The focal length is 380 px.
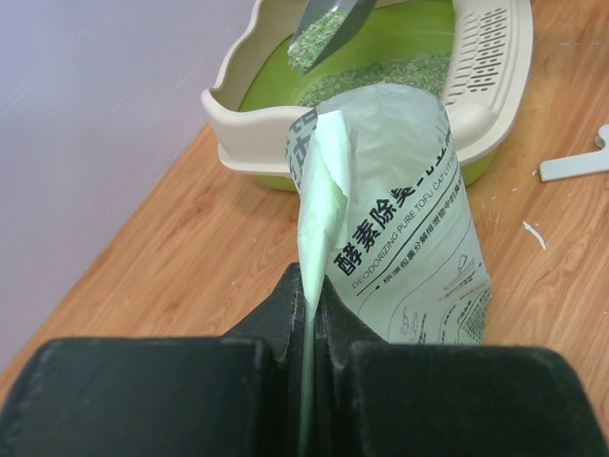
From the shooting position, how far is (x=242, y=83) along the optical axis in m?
0.526

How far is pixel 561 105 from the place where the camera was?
0.405 meters

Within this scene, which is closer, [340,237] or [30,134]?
[340,237]

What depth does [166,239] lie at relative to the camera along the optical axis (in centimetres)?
60.2

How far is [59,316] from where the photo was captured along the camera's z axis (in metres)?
0.627

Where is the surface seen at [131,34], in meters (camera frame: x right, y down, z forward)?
(-0.270, -0.303, 0.593)

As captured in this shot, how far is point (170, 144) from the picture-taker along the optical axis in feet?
2.285

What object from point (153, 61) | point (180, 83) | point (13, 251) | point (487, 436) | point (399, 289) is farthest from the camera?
point (180, 83)

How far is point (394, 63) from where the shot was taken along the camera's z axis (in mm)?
551

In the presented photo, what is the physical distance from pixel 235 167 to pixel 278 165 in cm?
6.5

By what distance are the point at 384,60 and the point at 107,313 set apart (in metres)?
0.564

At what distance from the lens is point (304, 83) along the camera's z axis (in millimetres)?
617

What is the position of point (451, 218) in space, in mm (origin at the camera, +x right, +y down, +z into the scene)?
(78, -5, 200)

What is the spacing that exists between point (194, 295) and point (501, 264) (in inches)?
14.75

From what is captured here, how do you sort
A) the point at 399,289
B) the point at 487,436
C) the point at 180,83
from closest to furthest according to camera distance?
the point at 487,436
the point at 399,289
the point at 180,83

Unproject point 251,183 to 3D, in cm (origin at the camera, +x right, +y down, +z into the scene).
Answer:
(-8.0, -6.8, 57.7)

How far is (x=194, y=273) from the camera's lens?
0.533 m

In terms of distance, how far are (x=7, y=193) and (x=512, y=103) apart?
654 millimetres

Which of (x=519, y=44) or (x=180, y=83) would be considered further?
(x=180, y=83)

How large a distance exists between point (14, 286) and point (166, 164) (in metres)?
0.309

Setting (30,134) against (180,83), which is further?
(180,83)

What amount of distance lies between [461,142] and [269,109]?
0.614ft

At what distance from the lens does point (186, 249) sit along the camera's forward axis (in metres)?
0.569
